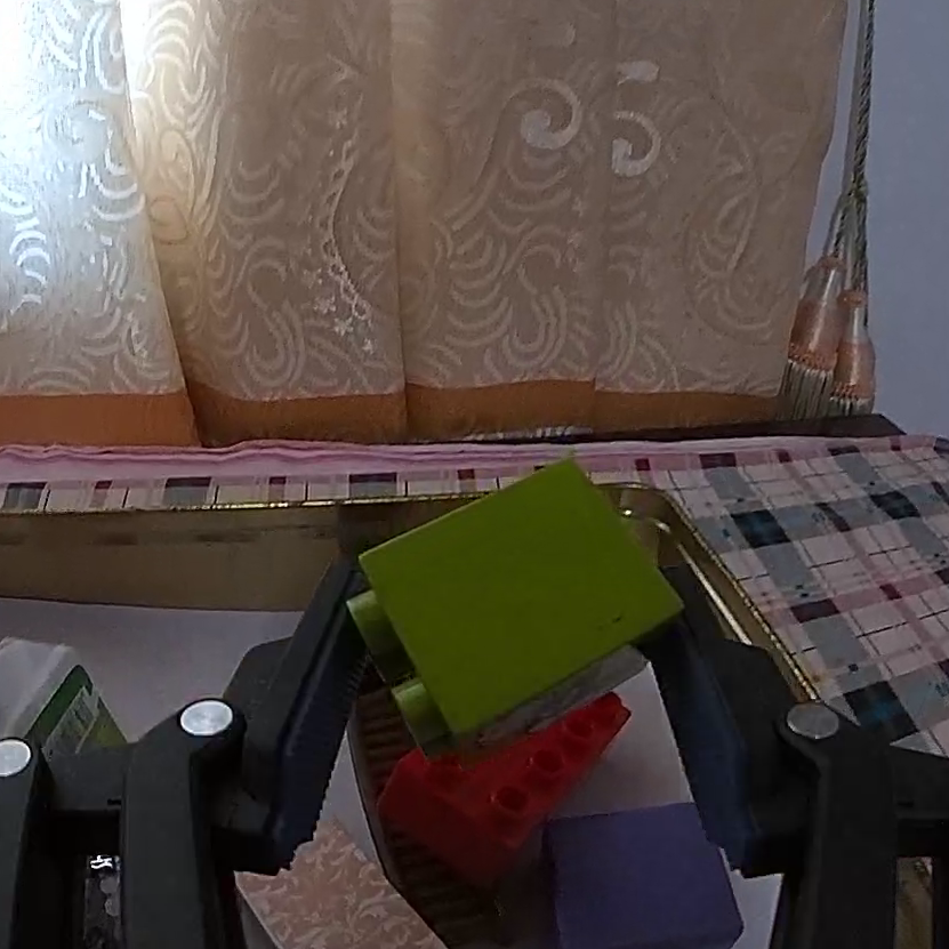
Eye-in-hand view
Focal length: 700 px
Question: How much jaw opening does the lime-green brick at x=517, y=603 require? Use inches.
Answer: 1.5 in

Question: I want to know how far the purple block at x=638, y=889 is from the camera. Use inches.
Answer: 4.8 in

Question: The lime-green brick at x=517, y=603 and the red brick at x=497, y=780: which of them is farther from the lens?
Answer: The red brick

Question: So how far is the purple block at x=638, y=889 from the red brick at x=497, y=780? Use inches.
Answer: 1.6 in

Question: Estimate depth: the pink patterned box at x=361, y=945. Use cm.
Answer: 9.3 cm

